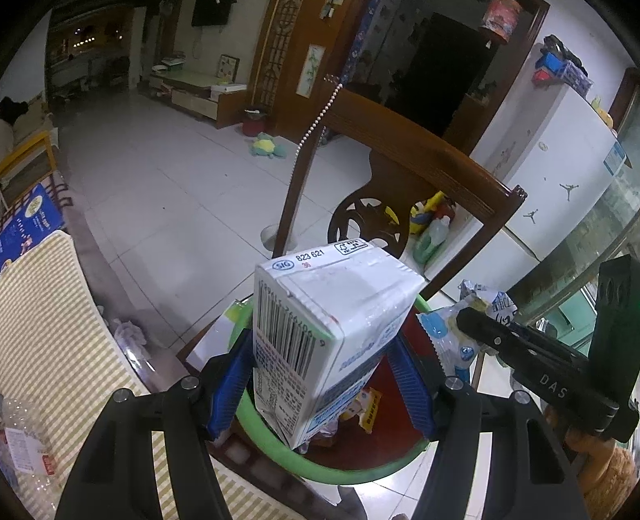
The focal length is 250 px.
**Question:** Find the depth of the brown wooden chair @ (x=425, y=135). Answer in millimeters. Number only.
**Answer:** 367

**Question:** Find the depth of the green-rimmed bin @ (x=322, y=470). Answer in millimeters. Number only.
**Answer:** 144

**Question:** Find the depth of the surface at (x=386, y=285). Answer in millimeters. Number only.
**Answer:** 83

**Question:** Find the depth of the white milk carton @ (x=322, y=344). Answer in millimeters. Number only.
**Answer:** 66

